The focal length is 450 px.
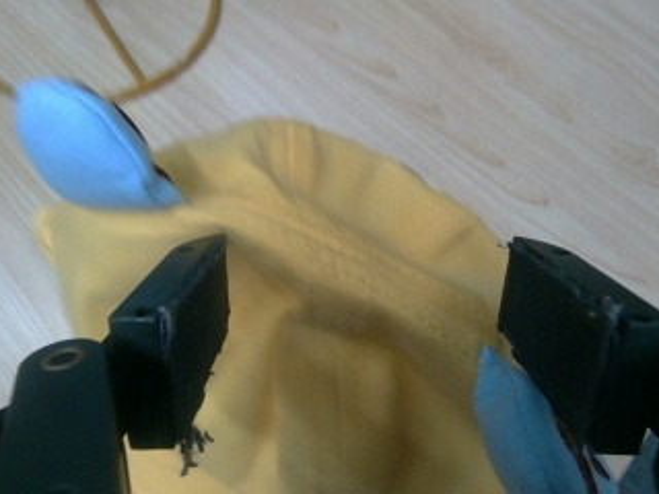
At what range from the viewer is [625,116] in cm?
28.4

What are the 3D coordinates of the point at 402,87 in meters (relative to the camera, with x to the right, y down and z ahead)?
(0.045, -0.098, 0.276)

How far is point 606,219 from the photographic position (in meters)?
0.259

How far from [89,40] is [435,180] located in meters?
0.223

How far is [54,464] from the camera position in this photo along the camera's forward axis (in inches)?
1.88

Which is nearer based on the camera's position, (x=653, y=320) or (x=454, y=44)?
(x=653, y=320)

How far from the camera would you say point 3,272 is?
0.217m

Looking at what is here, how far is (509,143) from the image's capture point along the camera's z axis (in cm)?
27.0

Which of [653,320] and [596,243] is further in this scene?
[596,243]

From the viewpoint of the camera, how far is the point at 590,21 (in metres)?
0.308

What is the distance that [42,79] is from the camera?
0.254 metres

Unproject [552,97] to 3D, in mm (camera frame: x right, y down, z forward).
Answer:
(141, -94, 284)

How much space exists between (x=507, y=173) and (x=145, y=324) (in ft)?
0.793

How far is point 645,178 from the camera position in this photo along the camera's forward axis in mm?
271

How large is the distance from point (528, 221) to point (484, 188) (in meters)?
0.030

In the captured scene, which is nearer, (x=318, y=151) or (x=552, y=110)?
(x=318, y=151)

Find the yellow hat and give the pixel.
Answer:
(338, 318)

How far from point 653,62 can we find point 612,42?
3.0 cm
